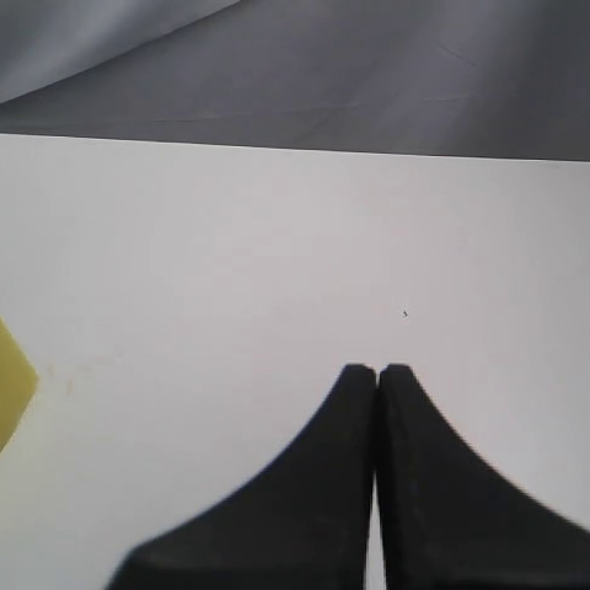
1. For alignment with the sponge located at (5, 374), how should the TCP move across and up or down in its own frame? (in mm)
left by 183 millimeters, then down by 83 millimeters
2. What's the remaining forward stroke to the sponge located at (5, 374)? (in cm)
17.2 centimeters
